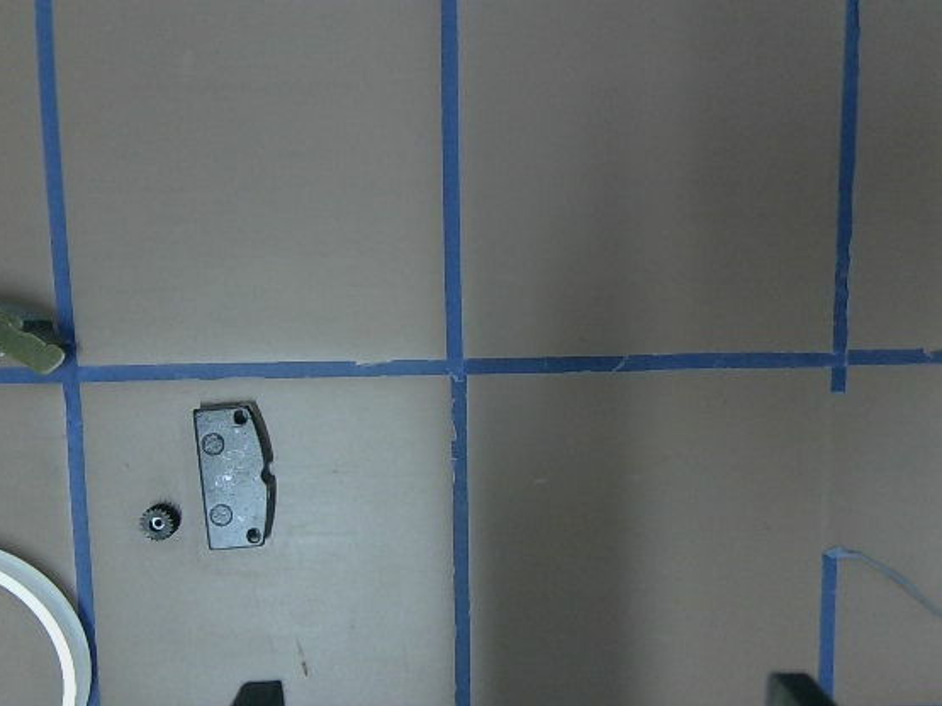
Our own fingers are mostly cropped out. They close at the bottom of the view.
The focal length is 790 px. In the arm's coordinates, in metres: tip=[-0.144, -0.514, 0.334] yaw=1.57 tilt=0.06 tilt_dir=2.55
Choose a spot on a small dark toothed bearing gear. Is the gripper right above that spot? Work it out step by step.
Small dark toothed bearing gear: pixel (158, 525)
Where the gripper would land: (466, 465)
Offset right in the picture ≈ -0.194 m
Offset up in the picture ≈ -0.032 m
Picture right, in the arm's axes = (cos(yaw), sin(yaw)) = (cos(1.57), sin(1.57)) = (0.001, 1.000)
Picture up, in the arm's axes = (-sin(yaw), cos(yaw)) = (-1.000, 0.001)
Move = offset right * picture right + offset up * picture up = -0.194 * (0.001, 1.000) + (-0.032) * (-1.000, 0.001) = (0.032, -0.194) m
New position = tip + move = (-0.144, -0.514) + (0.032, -0.194) = (-0.112, -0.708) m
Distance to move = sqrt(0.032^2 + (-0.194)^2) = 0.197 m
Lined up (within 0.02 m)? 0.197 >= 0.02, so no
